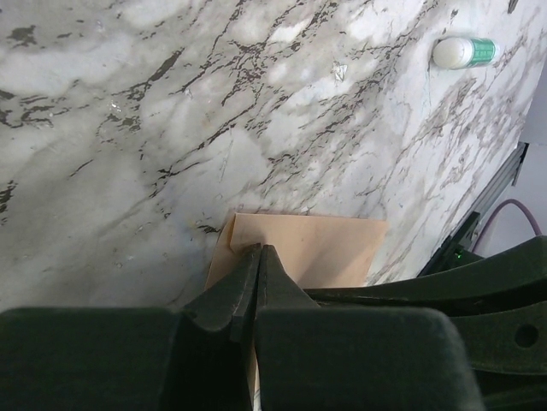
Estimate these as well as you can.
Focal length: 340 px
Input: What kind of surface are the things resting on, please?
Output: A white and grey marble-patterned surface
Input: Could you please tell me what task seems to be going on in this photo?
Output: The gripper seems to be grasping or handling a flat tan piece that looks like folded paper or card.
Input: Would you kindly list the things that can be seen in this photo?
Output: In view are a dark gripper, a tan folded piece like paper or card, a small white and green cylindrical item, and a dark bar and a purplish cable at the right edge.
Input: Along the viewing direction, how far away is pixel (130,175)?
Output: 9.8cm
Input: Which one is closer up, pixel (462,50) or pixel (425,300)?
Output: Pixel (425,300)
